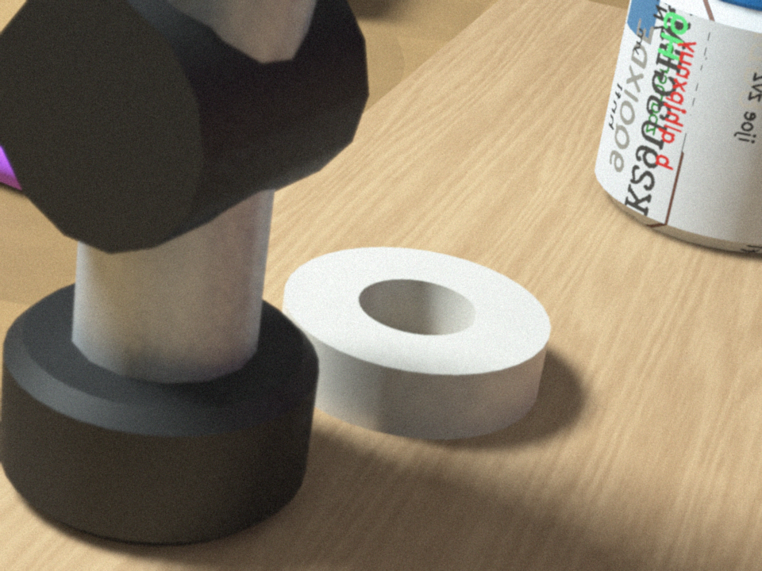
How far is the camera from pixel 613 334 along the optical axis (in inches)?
18.50

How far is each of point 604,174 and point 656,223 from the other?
1.14 inches

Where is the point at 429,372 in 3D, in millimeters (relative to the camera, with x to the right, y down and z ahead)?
(12, 21, 396)

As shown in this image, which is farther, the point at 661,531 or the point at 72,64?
the point at 661,531

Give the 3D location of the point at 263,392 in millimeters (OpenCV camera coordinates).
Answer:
(-25, 23, 345)

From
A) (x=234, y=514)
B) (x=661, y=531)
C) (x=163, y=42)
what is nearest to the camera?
(x=163, y=42)

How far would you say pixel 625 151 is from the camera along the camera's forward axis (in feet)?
1.775

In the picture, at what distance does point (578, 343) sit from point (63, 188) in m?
0.188

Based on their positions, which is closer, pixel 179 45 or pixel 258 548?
pixel 179 45

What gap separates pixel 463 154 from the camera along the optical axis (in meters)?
0.583

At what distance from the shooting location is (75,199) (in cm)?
32.1

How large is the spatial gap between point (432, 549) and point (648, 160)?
213 mm

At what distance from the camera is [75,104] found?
313mm

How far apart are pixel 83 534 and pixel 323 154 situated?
9.8 centimetres

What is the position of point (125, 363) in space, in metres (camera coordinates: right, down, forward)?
(-0.054, 0.017, 0.342)

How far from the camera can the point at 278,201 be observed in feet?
1.715

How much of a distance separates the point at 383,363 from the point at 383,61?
0.295 metres

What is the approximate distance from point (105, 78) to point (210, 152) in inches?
1.01

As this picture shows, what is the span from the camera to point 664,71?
52.0cm

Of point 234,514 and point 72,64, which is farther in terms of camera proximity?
point 234,514

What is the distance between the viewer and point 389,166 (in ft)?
1.846

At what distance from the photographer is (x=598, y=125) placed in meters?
0.631

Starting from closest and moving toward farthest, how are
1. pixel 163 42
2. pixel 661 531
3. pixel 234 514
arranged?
pixel 163 42, pixel 234 514, pixel 661 531
